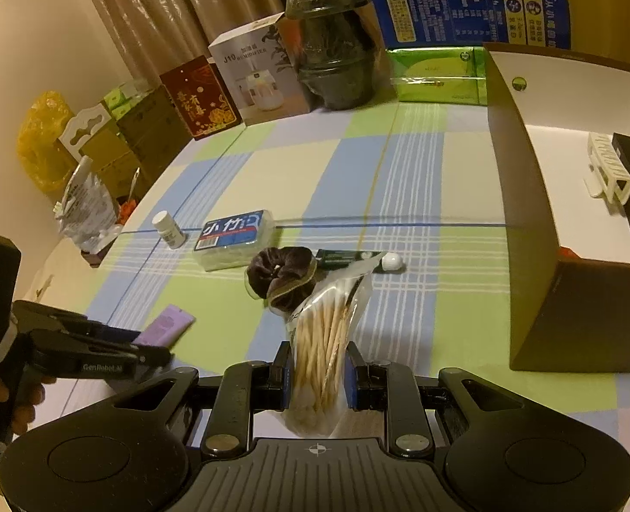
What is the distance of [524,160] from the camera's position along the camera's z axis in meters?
0.163

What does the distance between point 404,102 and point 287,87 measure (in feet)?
0.631

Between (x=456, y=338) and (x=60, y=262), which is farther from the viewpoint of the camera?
(x=60, y=262)

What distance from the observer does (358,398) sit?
0.302 feet

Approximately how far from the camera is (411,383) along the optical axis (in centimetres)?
8.0

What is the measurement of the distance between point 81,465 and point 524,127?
239 millimetres

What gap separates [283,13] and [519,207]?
469 mm

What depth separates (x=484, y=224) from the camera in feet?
0.873

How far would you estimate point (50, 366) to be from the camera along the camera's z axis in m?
0.143

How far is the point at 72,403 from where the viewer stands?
0.268m

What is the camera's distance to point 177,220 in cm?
42.9

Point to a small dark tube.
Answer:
(353, 258)

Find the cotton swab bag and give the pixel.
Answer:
[324,349]

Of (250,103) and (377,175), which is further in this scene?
(250,103)

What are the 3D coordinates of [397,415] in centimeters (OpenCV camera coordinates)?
(1.9, 3.6, 6.5)

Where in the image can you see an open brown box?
[569,249]

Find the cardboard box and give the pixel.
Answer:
[535,249]

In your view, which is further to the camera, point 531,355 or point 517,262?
point 517,262

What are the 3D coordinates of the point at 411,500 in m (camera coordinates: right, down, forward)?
(0.016, 0.039, 0.040)

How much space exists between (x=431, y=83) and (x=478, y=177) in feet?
0.655

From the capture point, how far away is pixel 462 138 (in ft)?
1.174
